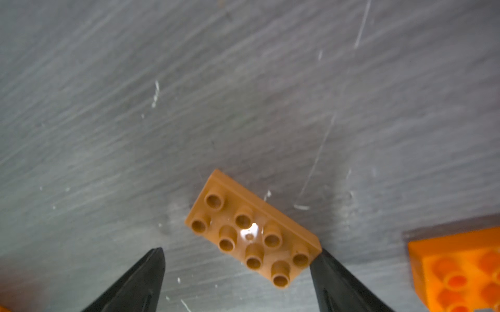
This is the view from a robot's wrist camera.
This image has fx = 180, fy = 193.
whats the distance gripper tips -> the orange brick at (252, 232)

1.9cm

